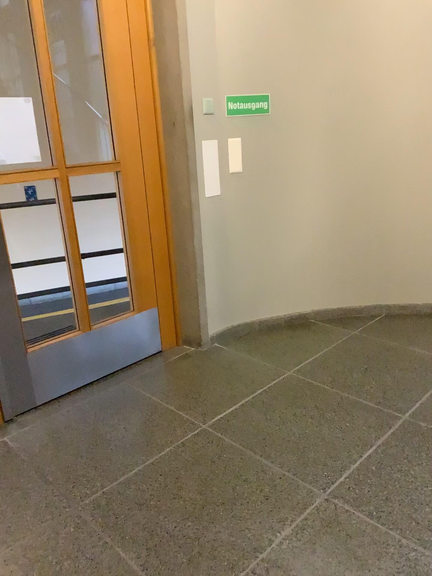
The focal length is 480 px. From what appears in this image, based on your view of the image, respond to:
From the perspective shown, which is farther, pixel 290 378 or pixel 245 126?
pixel 245 126

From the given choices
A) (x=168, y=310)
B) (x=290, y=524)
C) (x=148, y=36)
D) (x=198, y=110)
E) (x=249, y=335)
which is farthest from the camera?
(x=249, y=335)

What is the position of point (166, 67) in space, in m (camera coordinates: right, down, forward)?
(-0.27, -1.20, 2.68)

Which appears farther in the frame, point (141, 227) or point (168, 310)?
point (168, 310)

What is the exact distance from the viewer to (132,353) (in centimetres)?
296

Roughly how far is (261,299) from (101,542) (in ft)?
6.59

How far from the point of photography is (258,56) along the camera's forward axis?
290cm

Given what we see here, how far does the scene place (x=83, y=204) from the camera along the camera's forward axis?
358 cm

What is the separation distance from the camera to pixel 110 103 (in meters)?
2.55

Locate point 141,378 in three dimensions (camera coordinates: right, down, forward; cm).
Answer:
(-43, 57, 282)

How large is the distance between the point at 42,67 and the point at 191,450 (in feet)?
6.32

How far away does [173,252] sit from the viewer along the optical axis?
116 inches

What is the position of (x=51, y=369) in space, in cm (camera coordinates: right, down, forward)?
(-88, 47, 259)

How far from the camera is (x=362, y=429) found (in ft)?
7.22

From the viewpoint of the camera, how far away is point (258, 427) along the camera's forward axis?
2268 millimetres

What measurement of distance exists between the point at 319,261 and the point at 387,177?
721mm

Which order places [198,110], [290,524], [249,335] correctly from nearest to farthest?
[290,524] < [198,110] < [249,335]

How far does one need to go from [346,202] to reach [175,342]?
151 cm

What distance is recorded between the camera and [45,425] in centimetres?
238

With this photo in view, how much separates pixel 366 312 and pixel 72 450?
226cm

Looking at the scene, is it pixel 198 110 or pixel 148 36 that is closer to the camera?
pixel 148 36

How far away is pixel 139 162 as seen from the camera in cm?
279

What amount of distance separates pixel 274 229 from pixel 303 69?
1.02m
